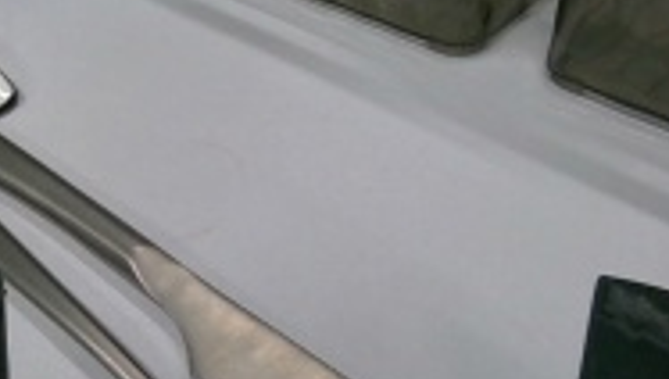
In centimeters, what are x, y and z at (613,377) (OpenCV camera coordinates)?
(3.1, 2.2, 9.3)

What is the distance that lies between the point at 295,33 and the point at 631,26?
9.9 cm

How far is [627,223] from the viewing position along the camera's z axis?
0.635 ft

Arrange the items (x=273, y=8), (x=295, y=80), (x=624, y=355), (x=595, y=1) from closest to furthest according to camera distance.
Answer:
1. (x=624, y=355)
2. (x=595, y=1)
3. (x=295, y=80)
4. (x=273, y=8)

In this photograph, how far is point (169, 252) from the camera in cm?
19.0

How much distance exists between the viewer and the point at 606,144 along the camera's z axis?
214 mm

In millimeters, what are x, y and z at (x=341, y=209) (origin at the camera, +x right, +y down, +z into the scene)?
(1, 5, 199)

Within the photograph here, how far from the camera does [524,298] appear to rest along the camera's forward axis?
17.7cm

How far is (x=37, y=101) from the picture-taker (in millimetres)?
238

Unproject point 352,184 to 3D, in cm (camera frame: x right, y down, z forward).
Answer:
(0.4, -0.1, 20.6)

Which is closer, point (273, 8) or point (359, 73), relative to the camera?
point (359, 73)

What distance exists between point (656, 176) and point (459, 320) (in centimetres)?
6.8

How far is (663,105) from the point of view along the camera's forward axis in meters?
0.217

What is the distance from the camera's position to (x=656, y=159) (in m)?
0.210

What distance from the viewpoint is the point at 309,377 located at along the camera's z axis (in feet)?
0.529

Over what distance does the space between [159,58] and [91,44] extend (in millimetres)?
28

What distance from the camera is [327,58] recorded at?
248 mm

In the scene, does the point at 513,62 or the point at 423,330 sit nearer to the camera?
the point at 423,330

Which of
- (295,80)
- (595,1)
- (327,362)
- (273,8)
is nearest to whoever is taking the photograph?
(327,362)

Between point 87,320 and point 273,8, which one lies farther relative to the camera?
point 273,8

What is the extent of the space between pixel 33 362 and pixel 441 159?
11.6 centimetres

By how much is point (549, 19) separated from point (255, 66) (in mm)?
92
